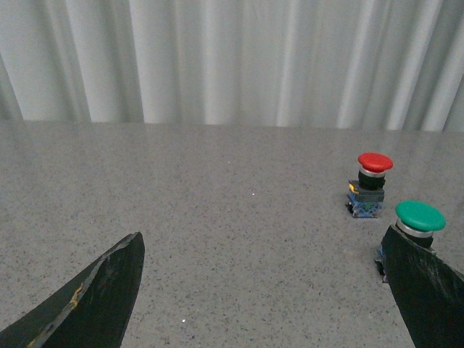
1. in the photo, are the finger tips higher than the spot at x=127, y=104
no
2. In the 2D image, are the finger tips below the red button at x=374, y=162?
yes
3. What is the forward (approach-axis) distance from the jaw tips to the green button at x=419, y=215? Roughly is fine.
approx. 5 in
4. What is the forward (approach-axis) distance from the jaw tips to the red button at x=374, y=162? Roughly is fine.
approx. 9 in
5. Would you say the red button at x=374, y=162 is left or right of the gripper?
right
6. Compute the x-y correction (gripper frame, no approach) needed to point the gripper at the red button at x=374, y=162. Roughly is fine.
6 in to the right, then 3 in down
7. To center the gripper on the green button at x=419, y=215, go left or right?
right
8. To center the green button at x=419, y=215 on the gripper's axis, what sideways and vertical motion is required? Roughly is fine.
6 in to the right, then 3 in down
